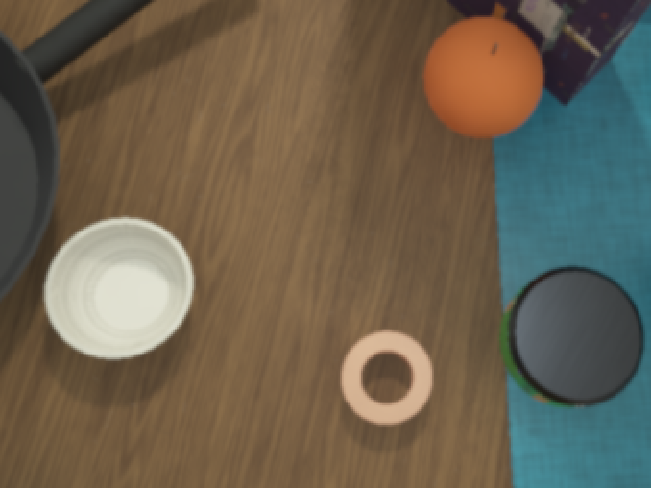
Prompt: Less than 100 centimetres between the lens and point x=323, y=125?
Response: Yes

Prompt: Depth to point x=248, y=260, please.
Response: Approximately 50.3 centimetres

Prompt: Measure how far point x=162, y=319 and point x=323, y=125 are from each other.
Response: Approximately 16.1 centimetres

Prompt: how far point x=248, y=260 from point x=559, y=4
Response: Approximately 24.7 centimetres

